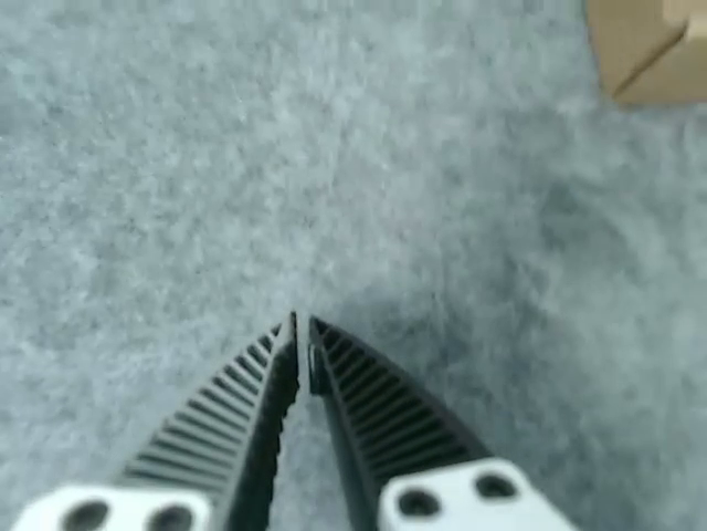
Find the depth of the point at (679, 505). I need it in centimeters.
14.2cm
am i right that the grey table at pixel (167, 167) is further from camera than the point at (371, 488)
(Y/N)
Y
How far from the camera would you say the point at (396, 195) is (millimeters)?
151mm
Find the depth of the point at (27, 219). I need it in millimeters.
147mm
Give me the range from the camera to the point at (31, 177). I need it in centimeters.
14.9cm
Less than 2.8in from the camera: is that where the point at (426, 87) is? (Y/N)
N
